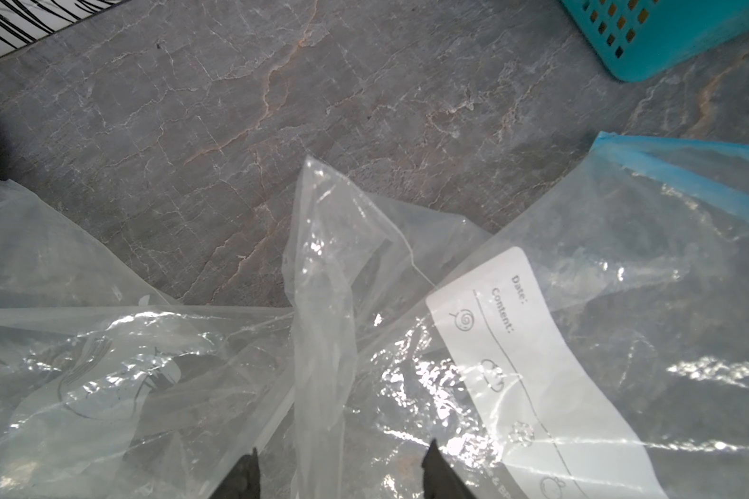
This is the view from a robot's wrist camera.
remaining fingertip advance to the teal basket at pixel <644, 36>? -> 7.2in
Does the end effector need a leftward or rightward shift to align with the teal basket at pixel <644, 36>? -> right
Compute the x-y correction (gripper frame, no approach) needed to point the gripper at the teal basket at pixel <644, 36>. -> 7.5in right, 5.1in up
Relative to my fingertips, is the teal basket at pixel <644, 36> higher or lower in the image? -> higher
